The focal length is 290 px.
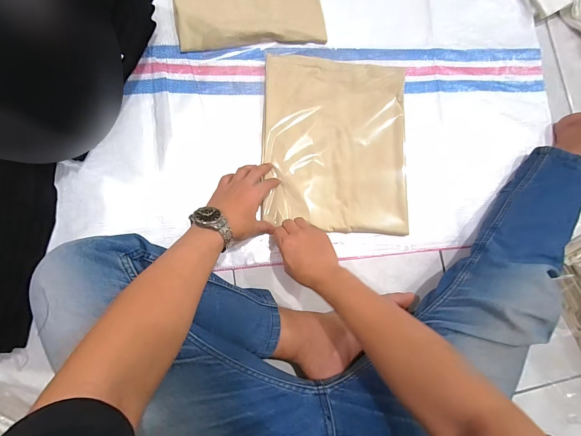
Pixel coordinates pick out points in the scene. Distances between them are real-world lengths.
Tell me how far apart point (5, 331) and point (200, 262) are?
0.303 m

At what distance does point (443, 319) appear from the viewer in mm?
432

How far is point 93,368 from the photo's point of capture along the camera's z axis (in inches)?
9.36

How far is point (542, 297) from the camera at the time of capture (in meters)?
0.431

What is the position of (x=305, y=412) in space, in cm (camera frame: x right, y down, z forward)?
(1.9, 24.8, 36.5)

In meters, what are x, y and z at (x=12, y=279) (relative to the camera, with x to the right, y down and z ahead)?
(-0.388, 0.086, 0.399)

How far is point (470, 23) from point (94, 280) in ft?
2.818

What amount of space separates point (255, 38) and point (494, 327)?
626 mm

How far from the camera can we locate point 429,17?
62.0cm

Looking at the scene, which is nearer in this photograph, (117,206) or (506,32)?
(117,206)

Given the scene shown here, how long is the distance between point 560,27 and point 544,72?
114 millimetres

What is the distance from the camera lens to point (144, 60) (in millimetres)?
518

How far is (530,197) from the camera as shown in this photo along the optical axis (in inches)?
20.88

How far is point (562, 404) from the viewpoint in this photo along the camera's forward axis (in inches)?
20.97

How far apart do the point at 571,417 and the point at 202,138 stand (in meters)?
0.840

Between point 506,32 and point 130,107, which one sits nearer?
point 130,107

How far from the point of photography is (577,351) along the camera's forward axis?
1.885 ft

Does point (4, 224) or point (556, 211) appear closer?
point (4, 224)

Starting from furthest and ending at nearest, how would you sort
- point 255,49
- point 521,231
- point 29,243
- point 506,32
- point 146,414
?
point 506,32 > point 255,49 > point 521,231 > point 29,243 > point 146,414

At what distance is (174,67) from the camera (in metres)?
0.529

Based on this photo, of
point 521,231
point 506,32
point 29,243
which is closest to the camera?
point 29,243

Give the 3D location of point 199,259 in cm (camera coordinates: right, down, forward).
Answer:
(-11.3, 5.2, 35.8)

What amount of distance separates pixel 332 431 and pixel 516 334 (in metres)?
0.285
